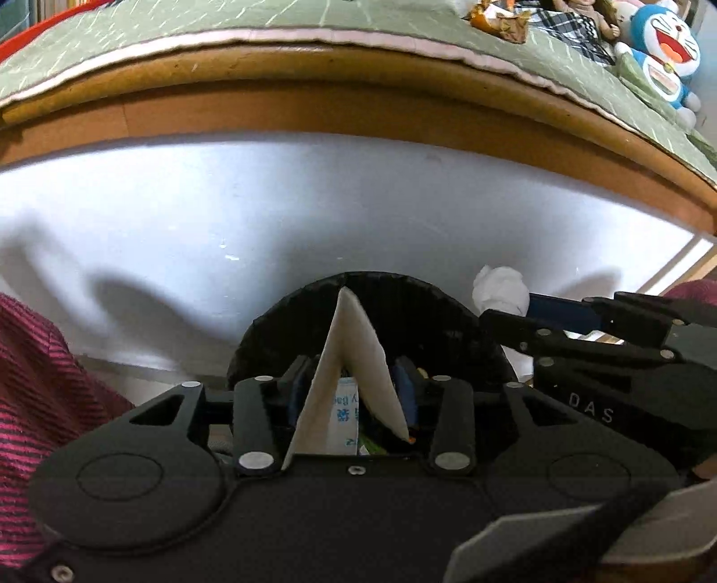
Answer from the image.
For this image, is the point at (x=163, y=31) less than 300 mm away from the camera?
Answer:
Yes
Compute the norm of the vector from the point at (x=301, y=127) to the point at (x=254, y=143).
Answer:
50 mm
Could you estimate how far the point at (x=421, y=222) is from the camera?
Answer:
310 mm
